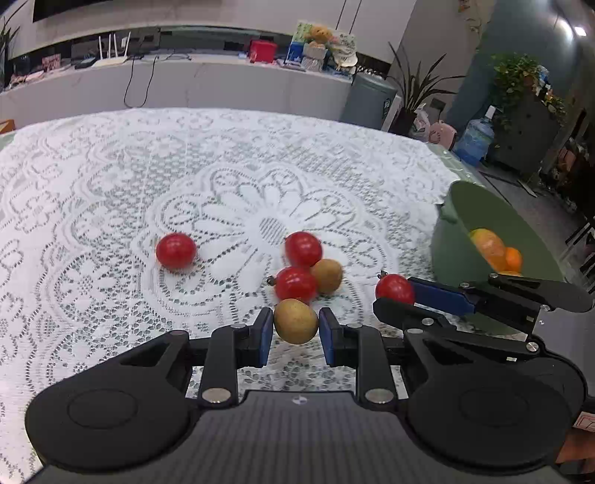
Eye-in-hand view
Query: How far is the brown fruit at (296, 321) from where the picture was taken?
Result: Somewhere near 141 millimetres.
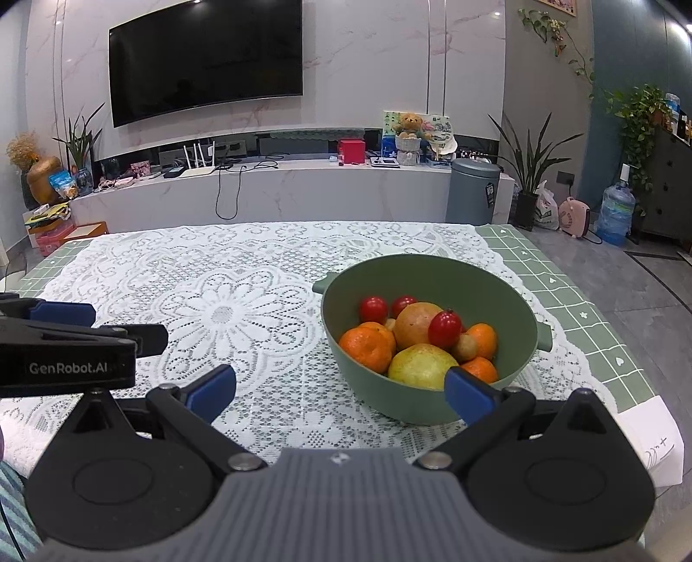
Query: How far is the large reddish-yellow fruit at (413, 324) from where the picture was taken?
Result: Somewhere near 297 millimetres.
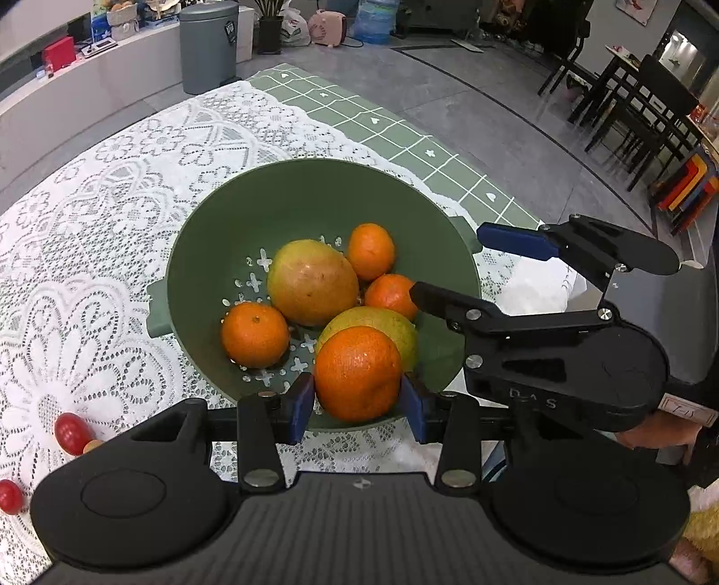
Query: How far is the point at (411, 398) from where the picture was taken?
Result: Somewhere near 121 millimetres.
